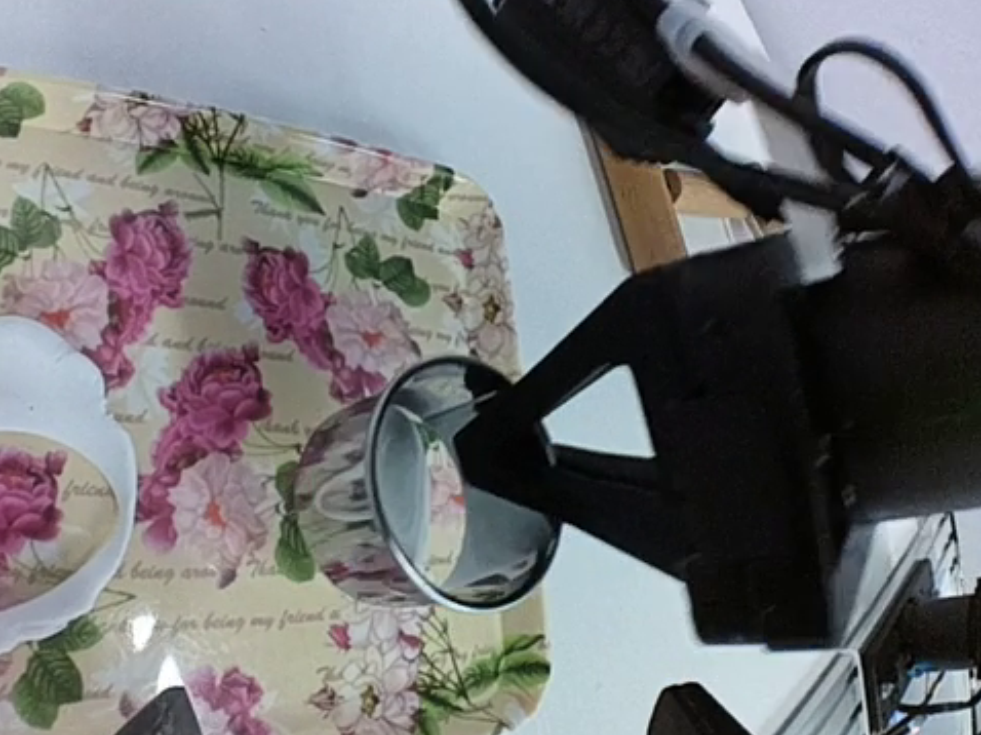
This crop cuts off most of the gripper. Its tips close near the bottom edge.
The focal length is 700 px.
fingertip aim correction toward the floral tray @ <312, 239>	left 0.045 m, then up 0.026 m
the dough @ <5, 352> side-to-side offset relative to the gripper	left 0.117 m
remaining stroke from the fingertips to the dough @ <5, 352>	0.086 m
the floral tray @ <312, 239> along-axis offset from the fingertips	0.173 m
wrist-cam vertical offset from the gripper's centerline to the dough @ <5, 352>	up 0.022 m
